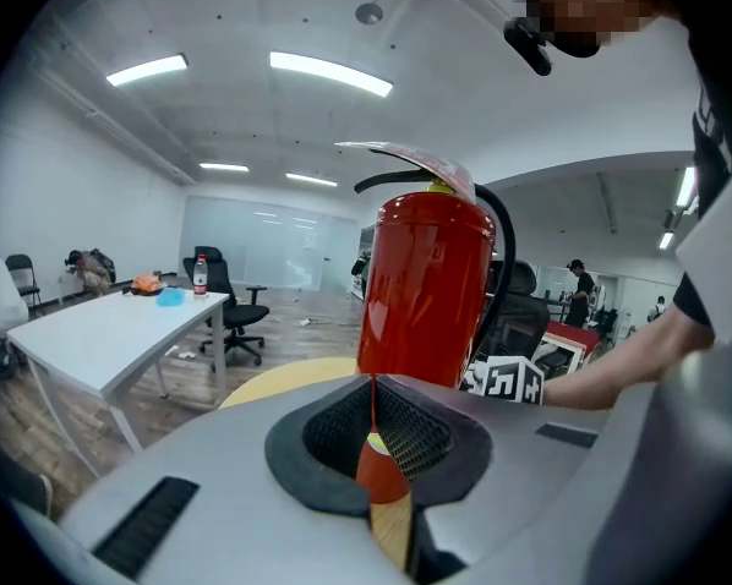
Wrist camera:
Which is nearer in depth, the spot at (376, 246) or the spot at (338, 236)?
The spot at (376, 246).
I want to know how far the spot at (354, 240) is from the spot at (298, 242). A rough figure will do.
1.6 m.
Ranking the spot at (265, 361) and the spot at (298, 242) by distance from the camera, which comes out farther?
The spot at (298, 242).
What's the z-distance of the spot at (354, 240) from the camera? A rough figure will do.
5.4 m.
the depth at the spot at (466, 356)? A rough figure will do.
0.2 m.
